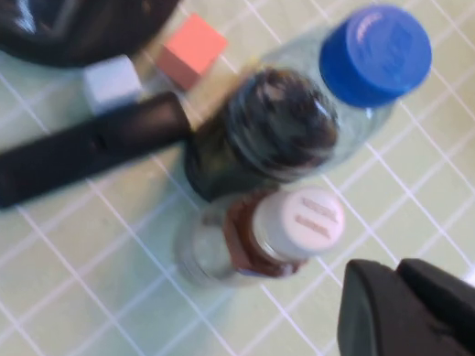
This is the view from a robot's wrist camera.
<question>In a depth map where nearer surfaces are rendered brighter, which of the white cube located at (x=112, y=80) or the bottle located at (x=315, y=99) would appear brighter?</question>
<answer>the bottle</answer>
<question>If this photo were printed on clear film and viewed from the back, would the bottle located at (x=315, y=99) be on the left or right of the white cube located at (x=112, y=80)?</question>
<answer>left</answer>
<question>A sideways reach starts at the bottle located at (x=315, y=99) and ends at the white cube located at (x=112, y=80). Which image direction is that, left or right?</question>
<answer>left</answer>
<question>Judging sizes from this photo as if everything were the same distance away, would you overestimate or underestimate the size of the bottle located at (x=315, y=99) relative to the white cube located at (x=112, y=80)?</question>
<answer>overestimate</answer>
